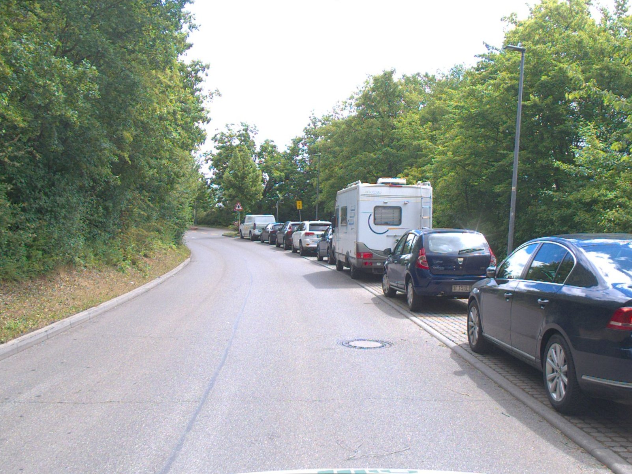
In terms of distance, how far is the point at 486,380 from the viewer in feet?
21.8

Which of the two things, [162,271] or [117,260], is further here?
[162,271]

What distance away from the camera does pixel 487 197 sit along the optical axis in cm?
2509

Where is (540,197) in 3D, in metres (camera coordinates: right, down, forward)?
(6.71, -1.13, 18.84)

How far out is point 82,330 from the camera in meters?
9.91

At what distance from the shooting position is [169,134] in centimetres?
1774

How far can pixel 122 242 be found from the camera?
63.3 feet

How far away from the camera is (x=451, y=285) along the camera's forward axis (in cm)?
1176

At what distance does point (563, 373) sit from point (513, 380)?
45.8 inches

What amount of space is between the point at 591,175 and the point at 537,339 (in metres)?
13.9

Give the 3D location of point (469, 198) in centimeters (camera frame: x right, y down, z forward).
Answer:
(604, -147, 2501)

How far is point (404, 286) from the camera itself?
42.9 feet

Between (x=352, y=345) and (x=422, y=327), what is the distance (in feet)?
6.74

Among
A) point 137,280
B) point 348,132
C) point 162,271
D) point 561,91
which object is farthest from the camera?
point 348,132

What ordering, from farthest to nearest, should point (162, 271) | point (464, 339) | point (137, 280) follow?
point (162, 271) → point (137, 280) → point (464, 339)

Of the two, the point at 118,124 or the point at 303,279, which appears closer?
the point at 118,124

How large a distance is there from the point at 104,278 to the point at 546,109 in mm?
12768

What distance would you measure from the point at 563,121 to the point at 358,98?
28259 millimetres

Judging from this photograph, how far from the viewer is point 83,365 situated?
289 inches

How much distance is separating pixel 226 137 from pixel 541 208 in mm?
59727

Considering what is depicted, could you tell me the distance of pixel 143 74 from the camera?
14.1 meters

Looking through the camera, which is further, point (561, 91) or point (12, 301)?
point (561, 91)

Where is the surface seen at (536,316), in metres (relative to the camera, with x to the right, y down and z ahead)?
(2.10, 0.72, 6.03)
